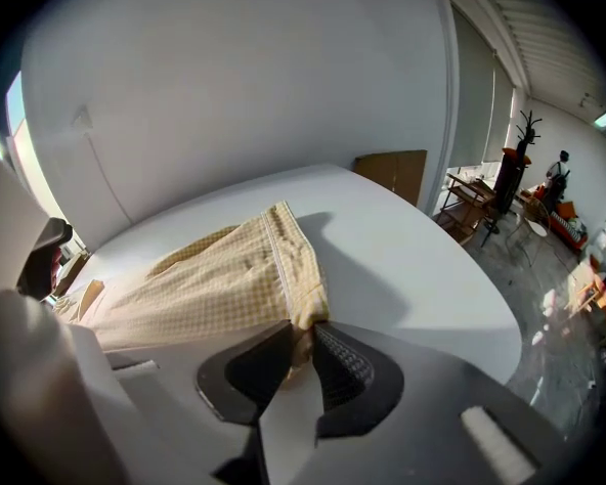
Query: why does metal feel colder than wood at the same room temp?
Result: Metal conducts heat away from your skin faster than wood does.
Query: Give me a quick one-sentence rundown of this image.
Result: A two-fingered gripper is pinching a corner of a yellow and cream checked piece of fabric on a white table, with a cluttered, sunlit room off to the right.
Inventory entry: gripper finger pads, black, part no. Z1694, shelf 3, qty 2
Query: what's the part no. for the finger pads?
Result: Z1694
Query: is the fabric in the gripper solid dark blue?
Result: No, it's a pale yellow and cream check.
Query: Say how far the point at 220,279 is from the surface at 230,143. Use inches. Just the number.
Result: 21.4
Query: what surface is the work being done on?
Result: A smooth white tabletop with a rounded edge.
